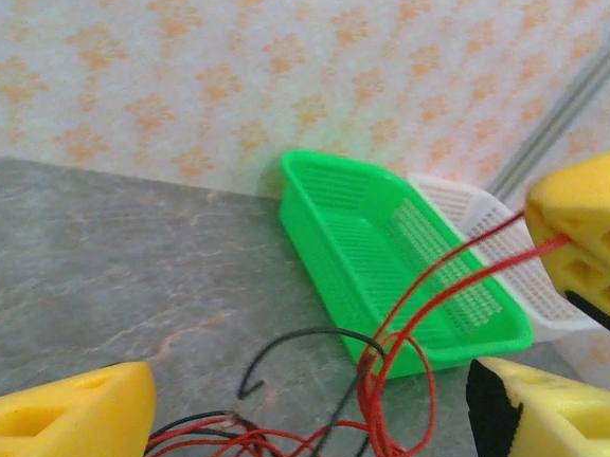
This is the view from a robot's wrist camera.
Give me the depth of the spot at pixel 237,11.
Estimated at 487 millimeters.
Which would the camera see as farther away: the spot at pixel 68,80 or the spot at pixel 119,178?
The spot at pixel 119,178, I'd say.
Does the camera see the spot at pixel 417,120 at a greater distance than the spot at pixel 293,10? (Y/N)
Y
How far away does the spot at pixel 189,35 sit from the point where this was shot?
The spot at pixel 189,35 sits about 486 millimeters away.
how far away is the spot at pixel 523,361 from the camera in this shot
Depth: 637 millimeters.
